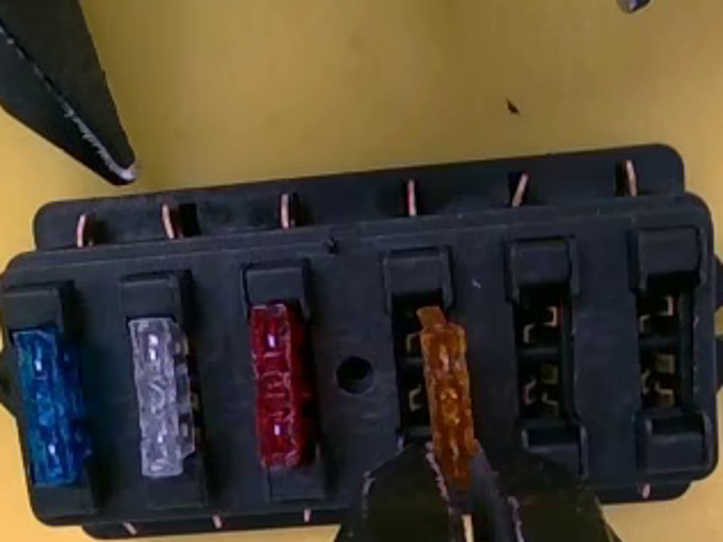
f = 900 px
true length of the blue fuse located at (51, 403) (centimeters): 2.0
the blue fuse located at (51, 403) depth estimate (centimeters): 10.9
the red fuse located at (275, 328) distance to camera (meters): 0.105
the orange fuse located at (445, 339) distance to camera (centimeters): 10.5
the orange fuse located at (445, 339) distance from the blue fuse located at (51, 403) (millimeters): 49
